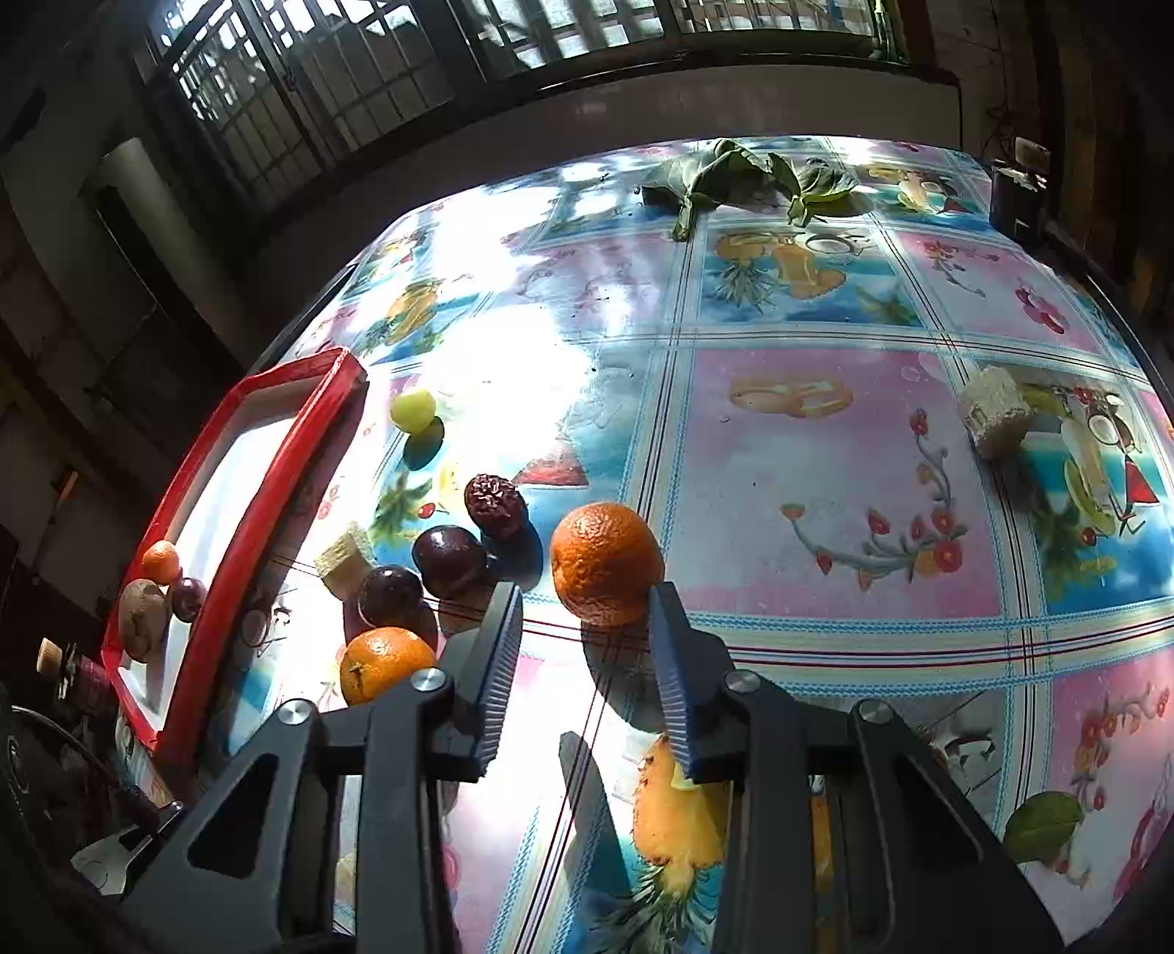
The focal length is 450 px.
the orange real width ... 3.2 cm
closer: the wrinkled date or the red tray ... the wrinkled date
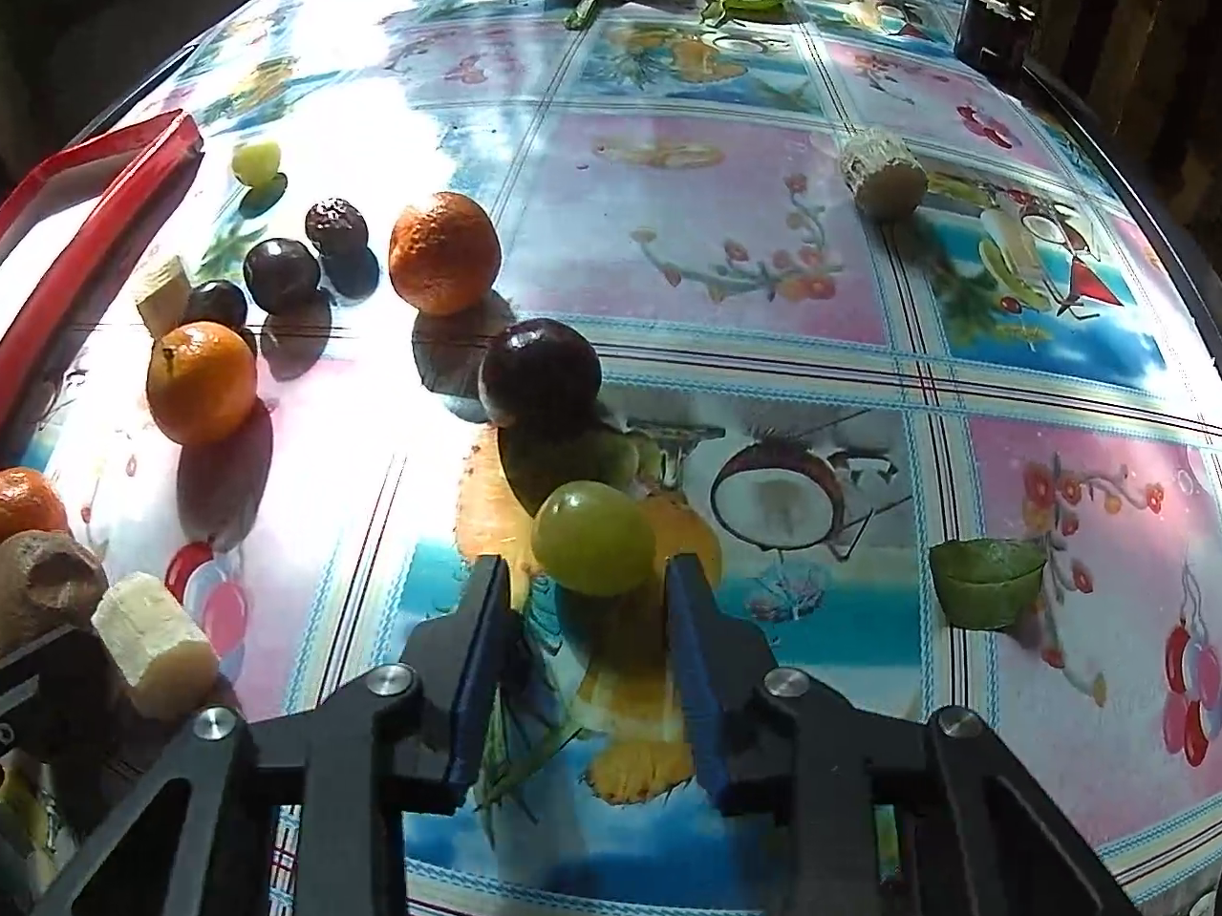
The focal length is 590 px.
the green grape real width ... 2.5 cm
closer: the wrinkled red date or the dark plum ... the dark plum
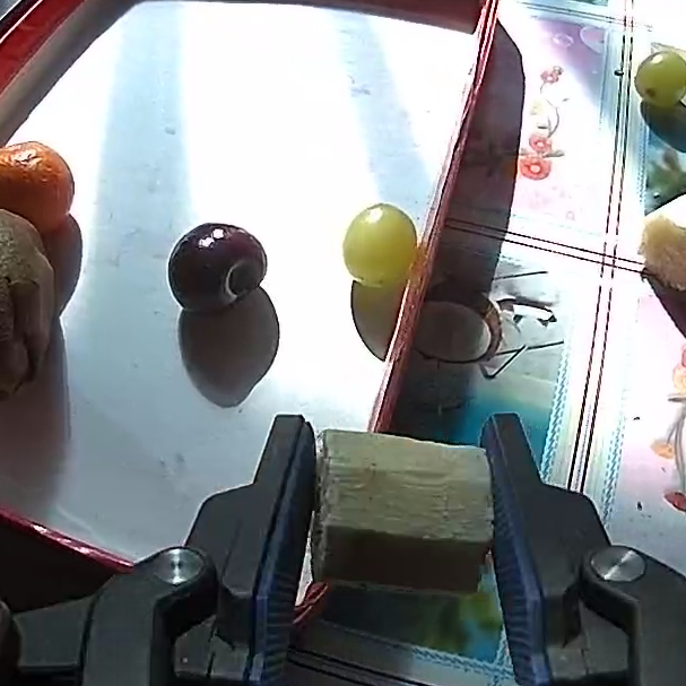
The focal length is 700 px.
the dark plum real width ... 3.0 cm
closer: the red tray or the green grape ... the red tray
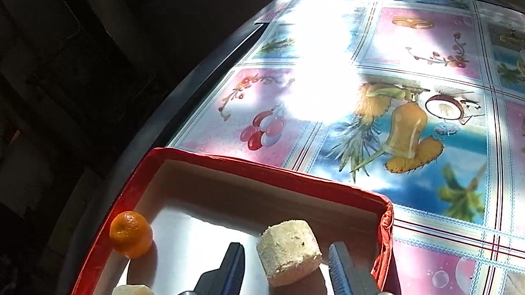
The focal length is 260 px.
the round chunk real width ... 3.0 cm
